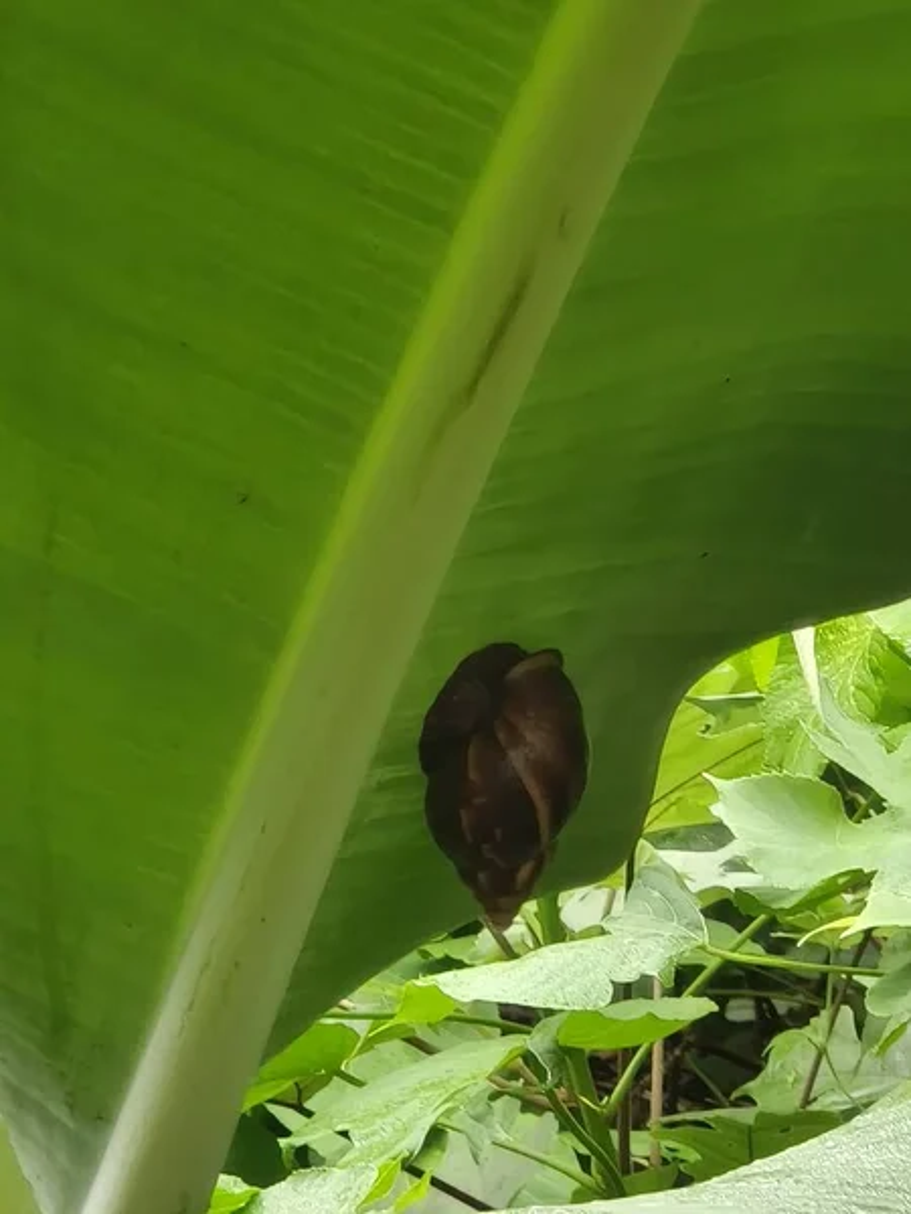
how wide the snail shell at 503,769 is? I need it in mm. Just the number.
=> 43
Actual length of the snail shell at 503,769, please. I need it in mm. Just the number.
=> 72
